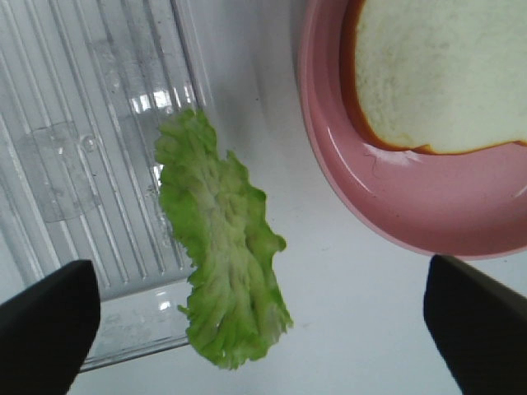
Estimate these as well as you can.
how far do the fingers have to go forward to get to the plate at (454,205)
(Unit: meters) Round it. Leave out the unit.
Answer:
0.12
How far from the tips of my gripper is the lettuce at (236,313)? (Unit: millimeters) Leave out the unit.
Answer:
29
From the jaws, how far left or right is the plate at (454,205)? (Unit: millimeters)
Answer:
118 to the right
